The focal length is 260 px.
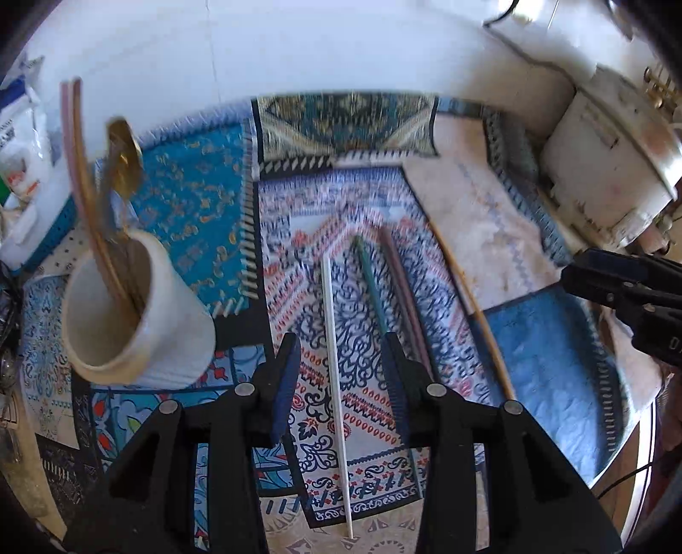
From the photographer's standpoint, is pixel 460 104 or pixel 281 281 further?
pixel 460 104

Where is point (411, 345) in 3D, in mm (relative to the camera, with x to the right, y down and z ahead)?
(56, 57, 200)

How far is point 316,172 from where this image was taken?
0.279 m

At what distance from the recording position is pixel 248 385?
7.9 cm

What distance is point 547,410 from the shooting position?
0.178 m

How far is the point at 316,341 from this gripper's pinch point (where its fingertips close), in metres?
0.070

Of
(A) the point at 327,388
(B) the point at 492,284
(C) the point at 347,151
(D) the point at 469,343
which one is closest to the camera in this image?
(A) the point at 327,388

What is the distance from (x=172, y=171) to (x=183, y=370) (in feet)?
0.842

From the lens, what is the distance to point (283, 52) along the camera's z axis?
211 millimetres

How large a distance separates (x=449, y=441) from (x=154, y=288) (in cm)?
13.5

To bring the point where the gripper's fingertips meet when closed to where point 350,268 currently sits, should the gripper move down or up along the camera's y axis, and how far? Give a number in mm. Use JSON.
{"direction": "up", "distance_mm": 40}

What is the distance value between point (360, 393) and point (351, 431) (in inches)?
1.18

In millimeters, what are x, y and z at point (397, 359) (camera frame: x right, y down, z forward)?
(22, 33, 97)

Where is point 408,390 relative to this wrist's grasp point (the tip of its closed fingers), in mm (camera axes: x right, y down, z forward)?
(23, 4, -51)

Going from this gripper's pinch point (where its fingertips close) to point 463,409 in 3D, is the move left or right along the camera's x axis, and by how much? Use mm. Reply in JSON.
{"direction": "right", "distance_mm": 38}

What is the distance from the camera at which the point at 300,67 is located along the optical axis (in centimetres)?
23.5

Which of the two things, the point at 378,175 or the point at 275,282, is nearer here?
the point at 275,282

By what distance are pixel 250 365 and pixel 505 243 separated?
0.294 m

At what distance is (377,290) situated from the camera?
219 millimetres

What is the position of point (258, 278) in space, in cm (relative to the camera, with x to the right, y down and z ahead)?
(-7.1, 0.3, 21.4)

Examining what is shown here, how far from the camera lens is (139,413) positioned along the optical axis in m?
0.145

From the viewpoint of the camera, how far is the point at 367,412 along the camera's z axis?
17.4 centimetres

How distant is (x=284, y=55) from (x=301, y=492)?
417mm

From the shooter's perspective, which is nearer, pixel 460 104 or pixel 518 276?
pixel 518 276

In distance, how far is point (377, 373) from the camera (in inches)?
7.44

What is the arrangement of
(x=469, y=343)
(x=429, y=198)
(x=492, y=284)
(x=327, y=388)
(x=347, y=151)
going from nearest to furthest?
(x=327, y=388) → (x=469, y=343) → (x=492, y=284) → (x=429, y=198) → (x=347, y=151)

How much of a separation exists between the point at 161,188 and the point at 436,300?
13.01 inches
